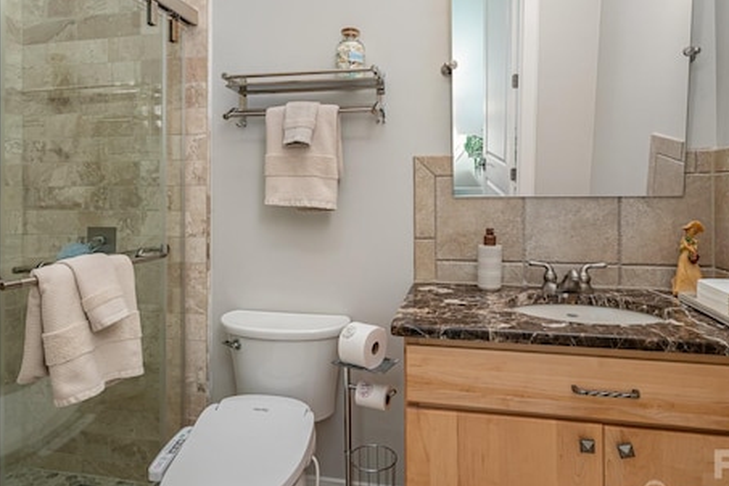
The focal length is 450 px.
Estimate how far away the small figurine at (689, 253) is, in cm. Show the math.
Edge pixels: (698, 220), (684, 294)
True size ~ 22.2 cm
Apparent size = sqrt((698 - 684)**2 + (294 - 220)**2) = 75 px
Depth = focal length * true size / apparent size = 450 * 22.2 / 75 = 133.2 cm
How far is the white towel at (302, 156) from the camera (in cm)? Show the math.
Edge pixels: (302, 101), (302, 208)
True size ~ 36.3 cm
Apparent size = 208 - 101 = 107 px
Depth = focal length * true size / apparent size = 450 * 36.3 / 107 = 152.7 cm
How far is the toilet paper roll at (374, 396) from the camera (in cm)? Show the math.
Edge pixels: (353, 389), (395, 394)
True size ~ 12.2 cm
Apparent size = sqrt((395 - 353)**2 + (394 - 389)**2) = 42 px
Depth = focal length * true size / apparent size = 450 * 12.2 / 42 = 130.7 cm
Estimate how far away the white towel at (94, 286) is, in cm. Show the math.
Edge pixels: (83, 255), (117, 322)
True size ~ 20.6 cm
Apparent size = sqrt((117 - 83)**2 + (322 - 255)**2) = 75 px
Depth = focal length * true size / apparent size = 450 * 20.6 / 75 = 123.6 cm
